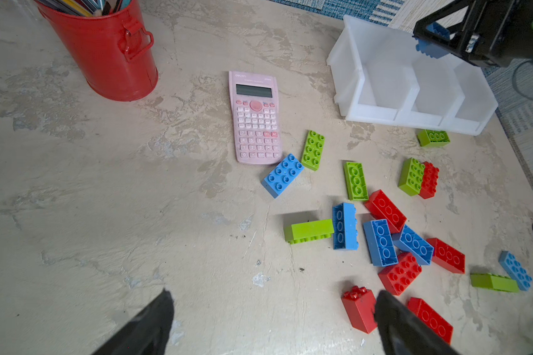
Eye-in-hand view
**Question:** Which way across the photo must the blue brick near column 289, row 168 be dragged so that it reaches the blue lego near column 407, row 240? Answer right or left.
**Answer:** right

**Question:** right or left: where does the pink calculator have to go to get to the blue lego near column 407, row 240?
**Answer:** right

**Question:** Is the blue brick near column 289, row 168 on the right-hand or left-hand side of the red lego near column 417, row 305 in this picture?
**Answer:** left

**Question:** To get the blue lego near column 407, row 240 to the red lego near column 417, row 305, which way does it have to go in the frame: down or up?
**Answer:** down

